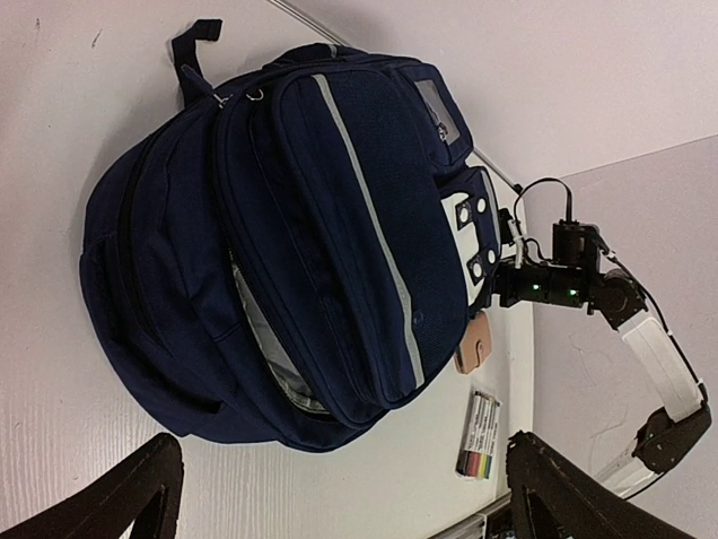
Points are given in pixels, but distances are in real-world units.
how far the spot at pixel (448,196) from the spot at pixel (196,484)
approximately 0.336 meters
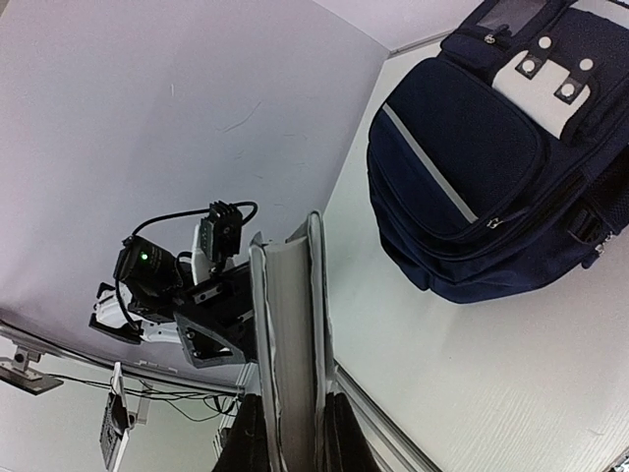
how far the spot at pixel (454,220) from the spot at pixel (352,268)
approximately 0.372 meters
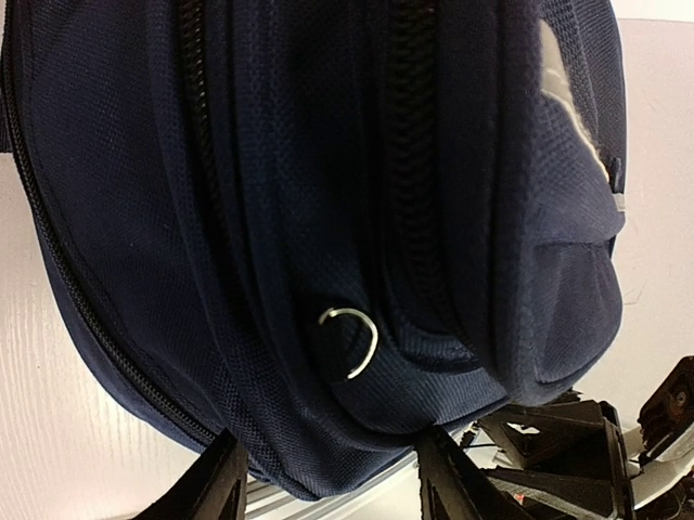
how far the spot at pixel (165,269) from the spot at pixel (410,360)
approximately 0.057 meters
